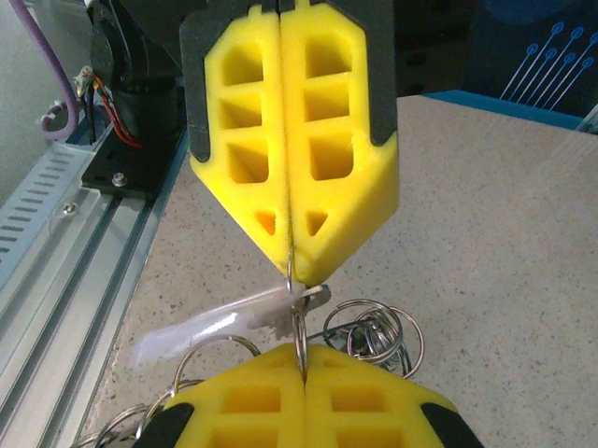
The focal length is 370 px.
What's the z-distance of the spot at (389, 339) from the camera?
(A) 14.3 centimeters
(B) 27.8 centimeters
(B)
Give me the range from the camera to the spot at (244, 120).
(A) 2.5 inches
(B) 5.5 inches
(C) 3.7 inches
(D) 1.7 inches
(C)
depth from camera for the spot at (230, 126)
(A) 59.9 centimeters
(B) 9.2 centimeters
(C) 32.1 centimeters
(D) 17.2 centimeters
(B)
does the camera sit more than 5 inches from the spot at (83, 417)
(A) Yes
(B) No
(A)
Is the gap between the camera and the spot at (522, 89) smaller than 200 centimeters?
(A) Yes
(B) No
(A)
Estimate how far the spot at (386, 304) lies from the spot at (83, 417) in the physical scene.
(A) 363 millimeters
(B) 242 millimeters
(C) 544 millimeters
(B)
